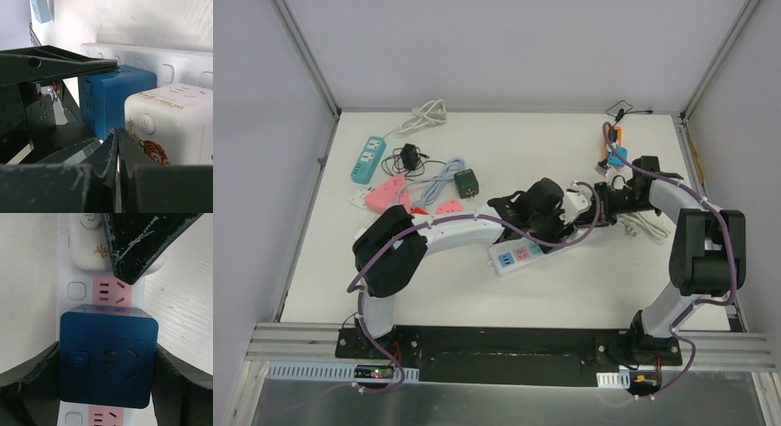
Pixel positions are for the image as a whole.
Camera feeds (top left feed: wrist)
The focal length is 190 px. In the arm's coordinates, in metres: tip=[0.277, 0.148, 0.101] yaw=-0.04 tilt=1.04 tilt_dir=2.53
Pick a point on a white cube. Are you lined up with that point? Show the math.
White cube: at (181, 120)
Going straight down, the gripper lands at: (188, 106)
Offset right in the image ≈ 0.050 m (as if seen from straight overhead; perspective puts the point's pixel left of the landing spot)
Offset up in the image ≈ 0.027 m (as if seen from straight overhead; perspective puts the point's pixel below the landing spot)
Image right, in the arm's axes = (cos(yaw), sin(yaw)) = (cos(-0.04), sin(-0.04)) = (0.999, -0.040)
Image up, in the arm's axes = (-sin(yaw), cos(yaw)) = (0.040, 0.999)
Move = offset right × image right + offset up × image up = 0.050 × (0.999, -0.040) + 0.027 × (0.040, 0.999) = (0.051, 0.025) m
Goal = tip + move = (0.277, 0.148) + (0.051, 0.025) = (0.328, 0.173) m
Length of the move = √(0.051² + 0.025²) = 0.057 m
Lined up (within 0.02 m)? 0.057 ≥ 0.02, so no
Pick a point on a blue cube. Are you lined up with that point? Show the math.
Blue cube: at (119, 97)
Going straight down, the gripper lands at: (188, 106)
Offset right in the image ≈ -0.023 m
Offset up in the image ≈ 0.018 m
Image right, in the arm's axes = (cos(yaw), sin(yaw)) = (cos(-0.04), sin(-0.04)) = (0.999, -0.040)
Image up, in the arm's axes = (-sin(yaw), cos(yaw)) = (0.040, 0.999)
Move = offset right × image right + offset up × image up = -0.023 × (0.999, -0.040) + 0.018 × (0.040, 0.999) = (-0.022, 0.019) m
Goal = tip + move = (0.277, 0.148) + (-0.022, 0.019) = (0.255, 0.167) m
Length of the move = √((-0.022)² + 0.019²) = 0.029 m
Lined up (within 0.02 m)? 0.029 ≥ 0.02, so no
